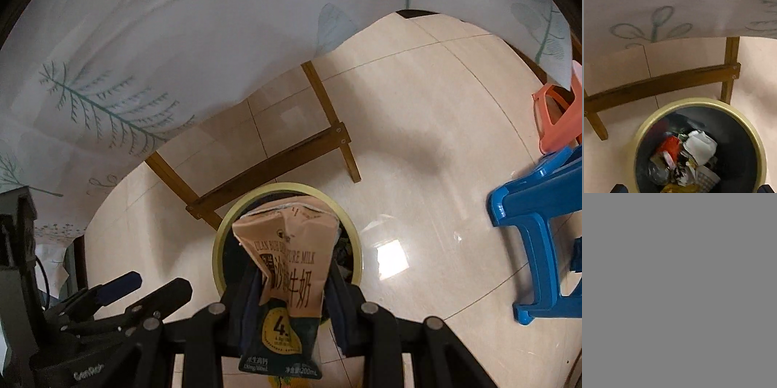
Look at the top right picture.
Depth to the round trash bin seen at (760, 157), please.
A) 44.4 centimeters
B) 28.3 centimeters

B)

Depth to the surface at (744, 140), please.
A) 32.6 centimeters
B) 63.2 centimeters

A)

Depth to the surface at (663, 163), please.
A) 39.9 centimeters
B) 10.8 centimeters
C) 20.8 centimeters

A)

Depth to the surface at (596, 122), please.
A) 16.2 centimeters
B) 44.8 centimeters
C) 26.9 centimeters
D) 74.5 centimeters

B)

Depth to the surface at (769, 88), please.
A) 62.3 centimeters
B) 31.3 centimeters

A)

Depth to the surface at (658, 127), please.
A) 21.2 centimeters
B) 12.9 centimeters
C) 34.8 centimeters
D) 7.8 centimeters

C)

